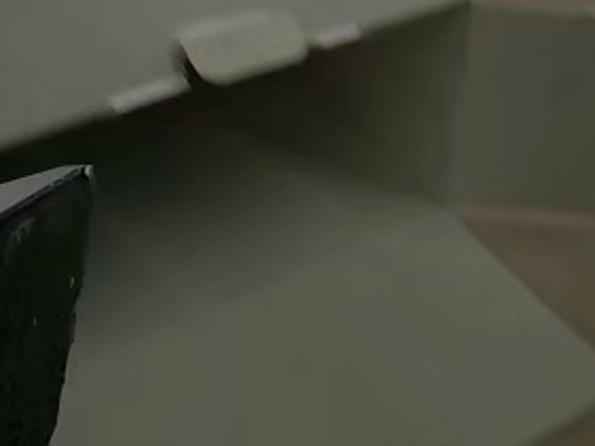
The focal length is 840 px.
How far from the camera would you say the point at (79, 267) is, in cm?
10.0cm
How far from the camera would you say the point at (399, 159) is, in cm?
31.3cm
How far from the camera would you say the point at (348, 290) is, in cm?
27.0cm
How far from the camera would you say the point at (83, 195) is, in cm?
10.0cm
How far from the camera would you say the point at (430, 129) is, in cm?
28.9cm
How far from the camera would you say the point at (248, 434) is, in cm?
23.2cm
